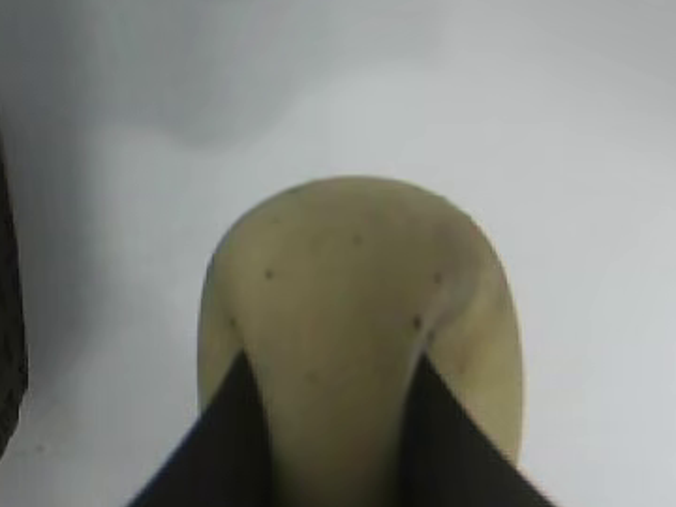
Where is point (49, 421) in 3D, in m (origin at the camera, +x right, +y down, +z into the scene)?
(-0.100, 0.058, 0.341)

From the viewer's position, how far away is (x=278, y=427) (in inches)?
3.83

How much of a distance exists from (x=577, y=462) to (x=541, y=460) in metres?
0.011

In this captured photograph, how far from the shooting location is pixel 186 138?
0.310 m

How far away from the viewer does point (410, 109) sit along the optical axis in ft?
0.977

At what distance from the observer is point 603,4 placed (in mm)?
282

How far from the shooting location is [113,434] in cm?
34.0

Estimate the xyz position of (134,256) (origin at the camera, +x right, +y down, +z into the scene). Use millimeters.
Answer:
(-68, 1, 323)

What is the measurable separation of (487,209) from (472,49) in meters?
0.049

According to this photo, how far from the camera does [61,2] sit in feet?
0.996

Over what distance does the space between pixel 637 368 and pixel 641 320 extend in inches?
0.61

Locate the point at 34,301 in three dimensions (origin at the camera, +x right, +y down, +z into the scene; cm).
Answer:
(-10.3, 1.6, 33.1)

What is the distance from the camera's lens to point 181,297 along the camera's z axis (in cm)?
32.4

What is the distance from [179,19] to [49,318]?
0.112 meters

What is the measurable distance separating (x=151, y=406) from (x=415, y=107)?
137mm

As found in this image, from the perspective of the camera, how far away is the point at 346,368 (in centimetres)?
9.9

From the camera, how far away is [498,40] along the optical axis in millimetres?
288
